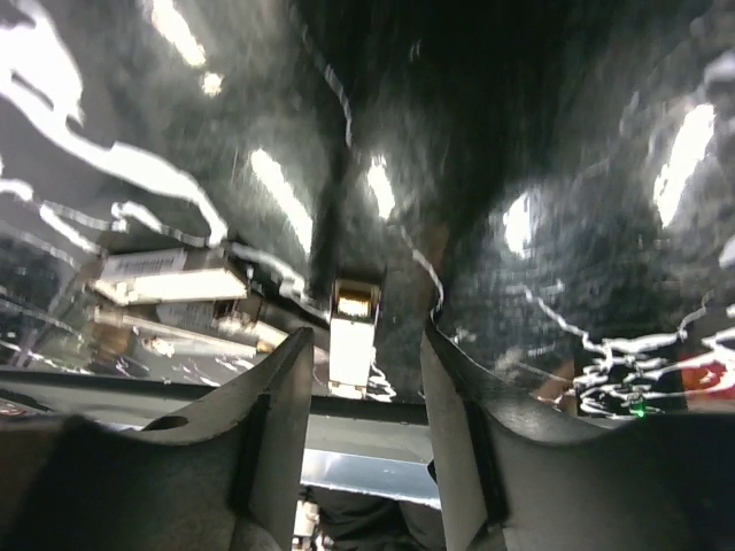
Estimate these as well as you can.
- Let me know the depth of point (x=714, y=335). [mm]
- about 124 millimetres
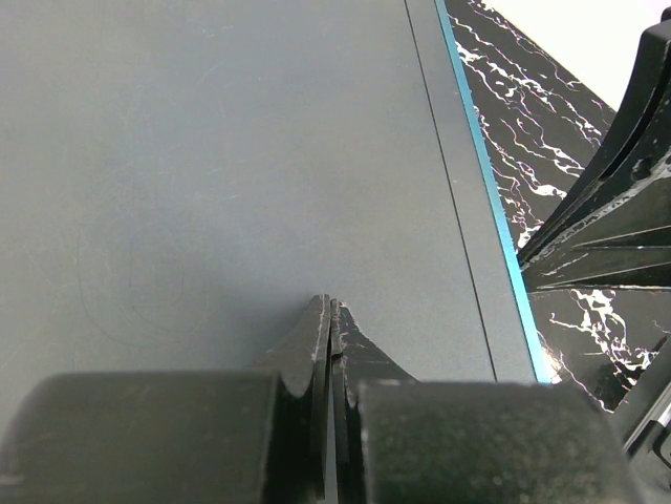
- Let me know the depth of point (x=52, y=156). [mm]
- about 172 millimetres
